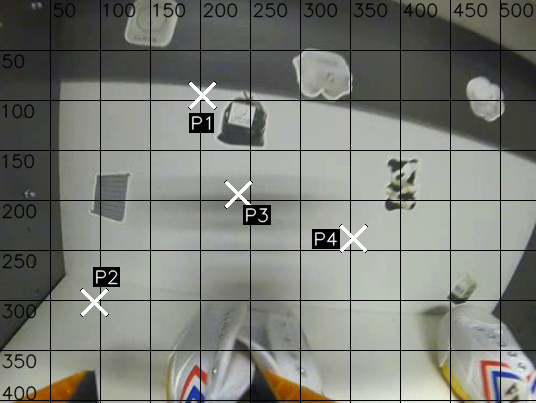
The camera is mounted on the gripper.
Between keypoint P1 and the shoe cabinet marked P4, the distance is 18.7 cm.
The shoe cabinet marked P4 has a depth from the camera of 30.7 cm.
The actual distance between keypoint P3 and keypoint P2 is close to 16.5 cm.
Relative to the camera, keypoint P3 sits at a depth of 27.9 cm.
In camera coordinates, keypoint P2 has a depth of 26.4 cm.
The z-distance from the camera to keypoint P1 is 24.6 cm.
